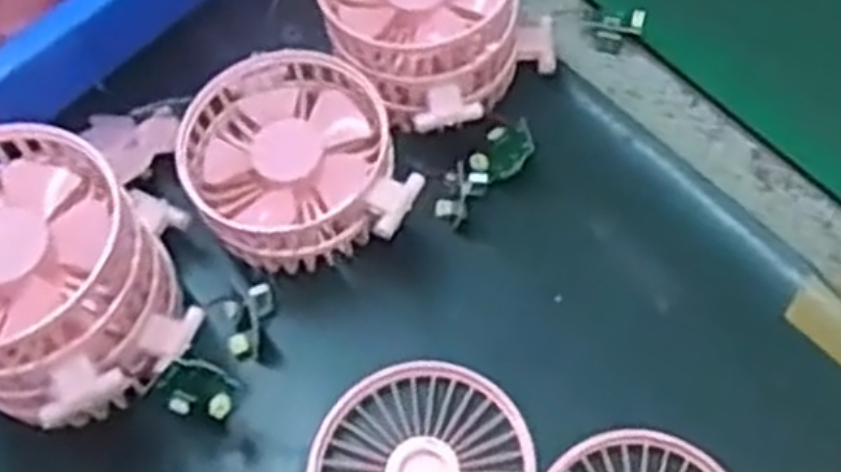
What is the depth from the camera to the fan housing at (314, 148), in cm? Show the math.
Edges: (242, 59), (348, 254)
True size across the view ≈ 10.1 cm
Size in pixels = √((348 − 242)² + (254 − 59)²) = 222 px
Focal length ≈ 1080 px
Depth = focal length × true size / size in pixels = 1080 × 10.1 / 222 = 49.1 cm
